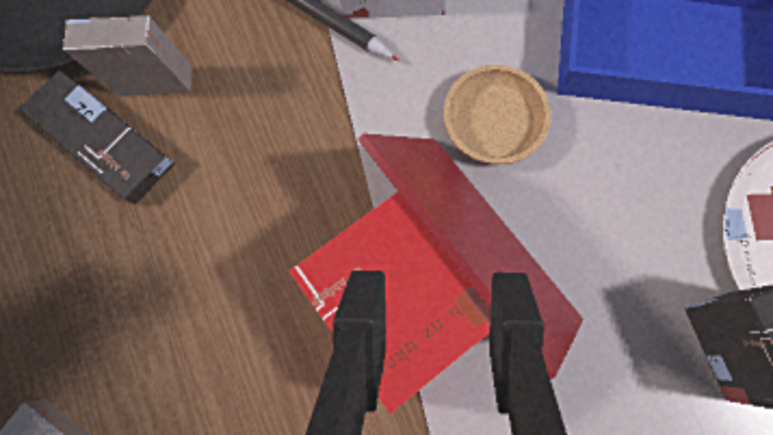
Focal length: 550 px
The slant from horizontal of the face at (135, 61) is 90 deg.
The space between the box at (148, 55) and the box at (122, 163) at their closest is 0.012 m.
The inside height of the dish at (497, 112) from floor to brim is 0.013 m.
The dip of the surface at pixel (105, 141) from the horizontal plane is 0 deg.
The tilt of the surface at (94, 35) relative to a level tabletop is 2 deg.
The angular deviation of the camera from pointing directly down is 14 deg.
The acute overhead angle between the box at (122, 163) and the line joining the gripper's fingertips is 37 deg.
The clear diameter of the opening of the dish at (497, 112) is 0.066 m.
